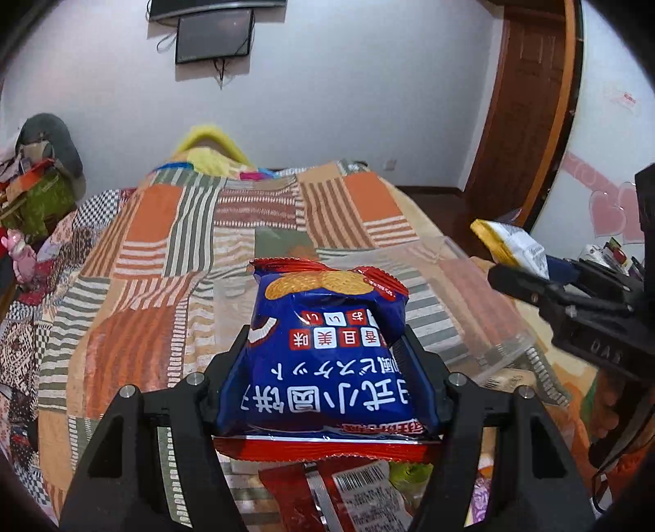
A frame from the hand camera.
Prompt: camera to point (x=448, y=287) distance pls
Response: 30.3 centimetres.

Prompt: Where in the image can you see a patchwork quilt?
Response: (x=205, y=254)

